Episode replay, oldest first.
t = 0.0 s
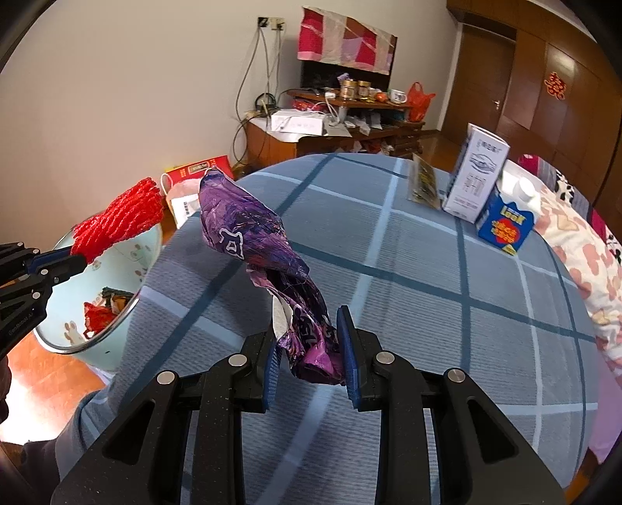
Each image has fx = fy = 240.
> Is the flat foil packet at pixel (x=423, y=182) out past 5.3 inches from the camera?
yes
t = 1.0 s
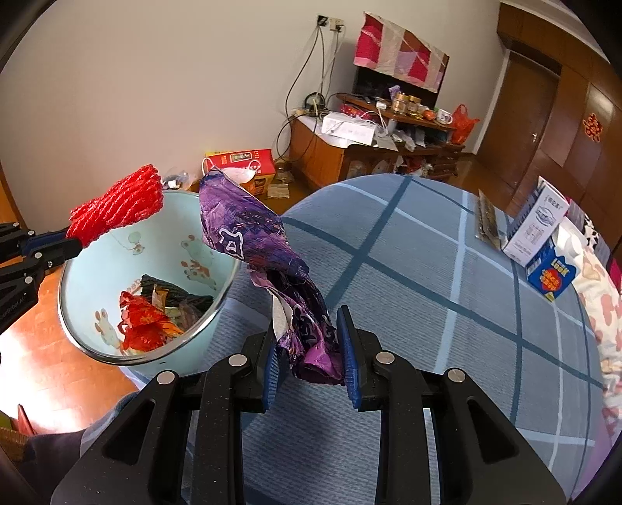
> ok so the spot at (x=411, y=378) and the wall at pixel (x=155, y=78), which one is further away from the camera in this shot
the wall at pixel (x=155, y=78)
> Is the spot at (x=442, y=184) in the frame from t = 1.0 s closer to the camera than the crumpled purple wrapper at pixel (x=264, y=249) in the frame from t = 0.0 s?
no
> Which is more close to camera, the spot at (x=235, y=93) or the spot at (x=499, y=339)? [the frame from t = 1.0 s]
the spot at (x=499, y=339)
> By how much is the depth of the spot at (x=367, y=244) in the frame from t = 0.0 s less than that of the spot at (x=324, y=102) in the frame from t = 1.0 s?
40.4 inches
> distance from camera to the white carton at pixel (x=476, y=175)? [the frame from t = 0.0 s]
approximately 9.7 inches
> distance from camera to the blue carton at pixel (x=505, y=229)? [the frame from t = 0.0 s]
approximately 9.5 inches
